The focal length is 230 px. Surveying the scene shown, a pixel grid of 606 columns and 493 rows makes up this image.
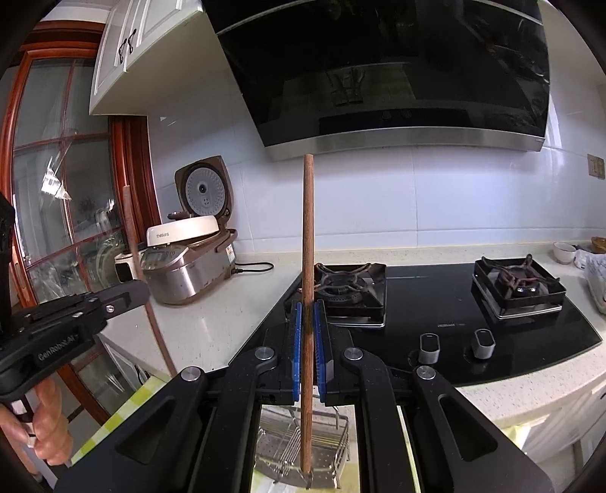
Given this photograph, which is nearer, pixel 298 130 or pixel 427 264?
pixel 298 130

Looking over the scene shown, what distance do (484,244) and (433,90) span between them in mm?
526

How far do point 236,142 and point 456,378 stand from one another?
3.058 ft

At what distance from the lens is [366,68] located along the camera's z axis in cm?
41.7

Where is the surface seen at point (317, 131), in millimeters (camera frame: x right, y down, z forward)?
(36, -325, 580)

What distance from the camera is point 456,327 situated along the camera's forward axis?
14.34 inches

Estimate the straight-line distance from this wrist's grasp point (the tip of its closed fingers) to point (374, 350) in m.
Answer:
0.304

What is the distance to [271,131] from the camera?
0.602m

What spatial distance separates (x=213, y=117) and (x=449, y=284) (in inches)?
39.03

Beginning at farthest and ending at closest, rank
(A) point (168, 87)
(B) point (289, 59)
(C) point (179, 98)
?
(C) point (179, 98), (A) point (168, 87), (B) point (289, 59)

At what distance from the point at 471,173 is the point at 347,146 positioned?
0.414 meters

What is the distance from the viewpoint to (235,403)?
2.13 inches

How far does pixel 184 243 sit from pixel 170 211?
533 mm

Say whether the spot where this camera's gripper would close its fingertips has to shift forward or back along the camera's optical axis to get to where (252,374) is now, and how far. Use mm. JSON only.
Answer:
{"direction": "back", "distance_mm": 61}

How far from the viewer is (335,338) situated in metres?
0.090

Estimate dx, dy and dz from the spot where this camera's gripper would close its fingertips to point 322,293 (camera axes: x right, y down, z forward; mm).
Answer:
(38, 53, 358)

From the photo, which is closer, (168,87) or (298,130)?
(298,130)

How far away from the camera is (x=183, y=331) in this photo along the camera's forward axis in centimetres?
50.6

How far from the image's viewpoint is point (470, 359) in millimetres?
281

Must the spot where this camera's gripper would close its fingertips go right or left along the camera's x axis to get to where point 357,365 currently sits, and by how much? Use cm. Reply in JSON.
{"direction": "right", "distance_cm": 1.7}

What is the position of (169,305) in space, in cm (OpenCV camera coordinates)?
(-43.6, 17.7, 65.4)

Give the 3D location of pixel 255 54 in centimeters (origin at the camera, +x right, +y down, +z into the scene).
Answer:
(-12.3, -49.3, 42.3)

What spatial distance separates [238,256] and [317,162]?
1.598 ft

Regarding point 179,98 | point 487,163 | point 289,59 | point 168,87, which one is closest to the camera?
point 289,59

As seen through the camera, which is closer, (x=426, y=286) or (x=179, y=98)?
(x=426, y=286)

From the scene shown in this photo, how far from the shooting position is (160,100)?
0.778m

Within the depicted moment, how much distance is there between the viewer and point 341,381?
0.226ft
